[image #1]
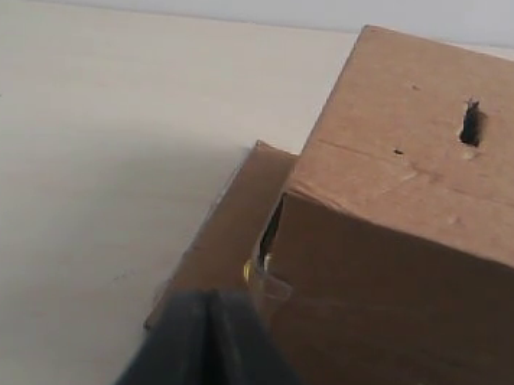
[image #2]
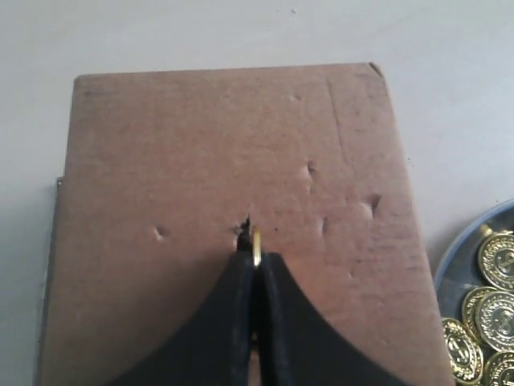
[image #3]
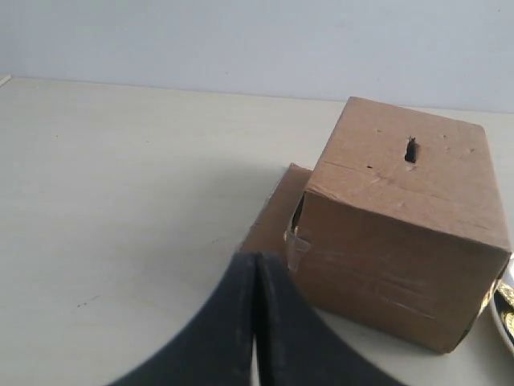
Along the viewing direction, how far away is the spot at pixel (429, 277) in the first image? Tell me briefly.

That's 28.1 cm.

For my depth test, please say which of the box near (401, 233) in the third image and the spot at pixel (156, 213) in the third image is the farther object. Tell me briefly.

The farther one is the spot at pixel (156, 213) in the third image.

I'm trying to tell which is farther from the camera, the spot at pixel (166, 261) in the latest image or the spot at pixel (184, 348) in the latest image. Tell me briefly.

The spot at pixel (166, 261) in the latest image lies farther out.

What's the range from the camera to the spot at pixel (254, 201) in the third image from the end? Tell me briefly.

Maybe 45.0 cm.

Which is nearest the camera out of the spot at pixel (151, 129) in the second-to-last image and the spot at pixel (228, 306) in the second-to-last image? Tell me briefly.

That's the spot at pixel (228, 306) in the second-to-last image.

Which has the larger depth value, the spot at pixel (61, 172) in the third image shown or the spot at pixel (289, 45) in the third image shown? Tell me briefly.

Farther: the spot at pixel (289, 45) in the third image shown

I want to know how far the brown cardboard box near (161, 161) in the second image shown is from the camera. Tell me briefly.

15.8 cm, roughly.

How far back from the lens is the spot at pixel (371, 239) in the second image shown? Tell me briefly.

14.8 cm, roughly.

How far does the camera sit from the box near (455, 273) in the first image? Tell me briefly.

About 27.7 cm from the camera.

